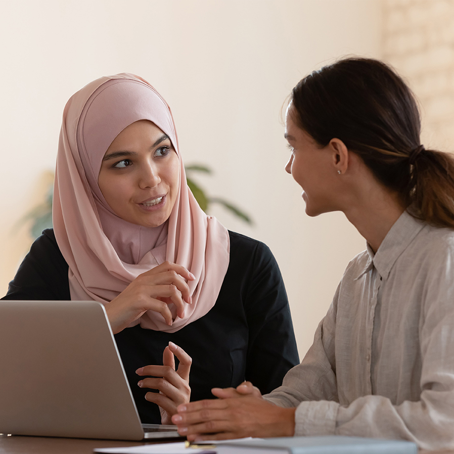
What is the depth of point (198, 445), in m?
2.41
